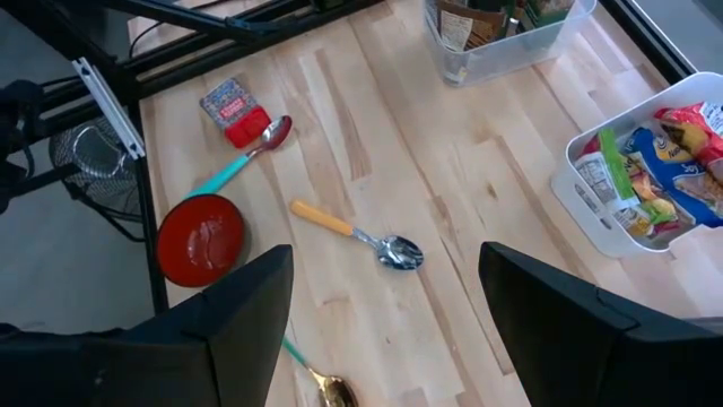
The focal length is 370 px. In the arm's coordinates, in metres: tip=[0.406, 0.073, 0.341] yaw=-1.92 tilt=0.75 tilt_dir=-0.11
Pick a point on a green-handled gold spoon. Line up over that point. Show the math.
Green-handled gold spoon: at (334, 390)
Spot straight below the gripper: (431, 323)
Gap right in the picture ≈ -0.107 m
Gap up in the picture ≈ -0.071 m
Picture right, in the arm's axes = (cos(yaw), sin(yaw)) = (cos(-1.92), sin(-1.92)) = (-0.342, -0.940)
Picture up, in the arm's axes = (-sin(yaw), cos(yaw)) = (0.940, -0.342)
Move = gap right * picture right + gap up * picture up = -0.107 * (-0.342, -0.940) + (-0.071) * (0.940, -0.342) = (-0.030, 0.125) m
Target = tip + move = (0.406, 0.073) + (-0.030, 0.125) = (0.376, 0.198) m
Length of the move = sqrt((-0.030)^2 + 0.125^2) = 0.129 m
Lined up before moving (within 0.02 m)? 0.129 >= 0.02, so no
